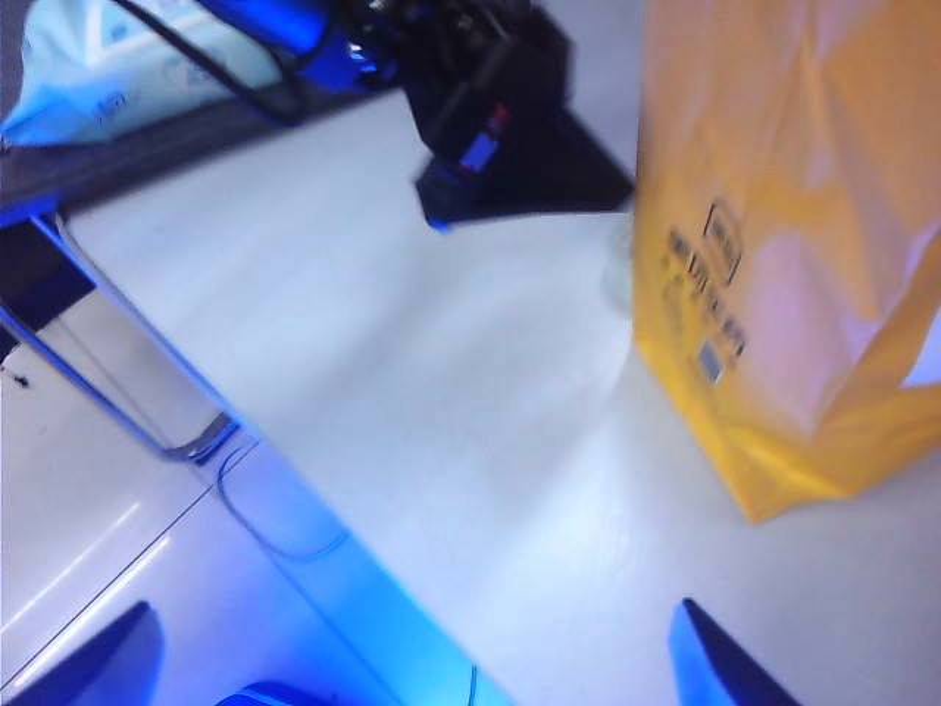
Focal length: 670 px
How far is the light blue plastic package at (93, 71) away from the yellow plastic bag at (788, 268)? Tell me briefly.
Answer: About 39.1 cm apart.
